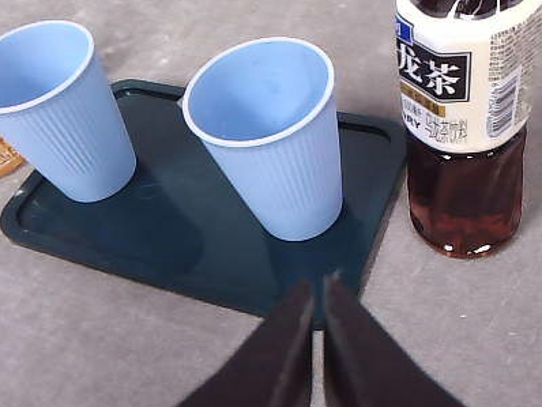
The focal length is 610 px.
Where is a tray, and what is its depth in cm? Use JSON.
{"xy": [174, 232], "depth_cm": 40.8}
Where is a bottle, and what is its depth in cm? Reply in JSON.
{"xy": [469, 21], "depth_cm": 23.8}
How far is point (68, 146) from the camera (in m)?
0.39
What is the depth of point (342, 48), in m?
0.50
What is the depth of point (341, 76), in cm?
48.0
